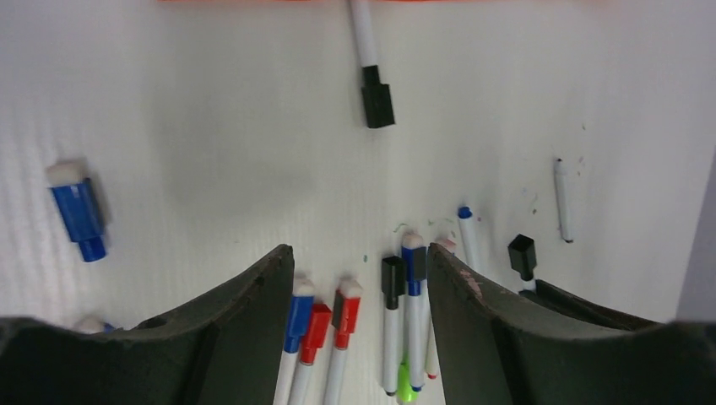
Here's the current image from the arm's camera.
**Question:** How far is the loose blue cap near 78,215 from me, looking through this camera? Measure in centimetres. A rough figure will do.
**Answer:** 14

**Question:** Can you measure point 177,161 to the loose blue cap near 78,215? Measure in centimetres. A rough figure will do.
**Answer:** 4

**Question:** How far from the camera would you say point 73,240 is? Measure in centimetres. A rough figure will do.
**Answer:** 14

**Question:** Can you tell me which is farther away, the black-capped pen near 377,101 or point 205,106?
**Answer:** black-capped pen near 377,101

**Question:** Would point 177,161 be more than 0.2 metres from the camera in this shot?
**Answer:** no

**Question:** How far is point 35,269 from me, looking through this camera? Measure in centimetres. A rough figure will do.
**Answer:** 15

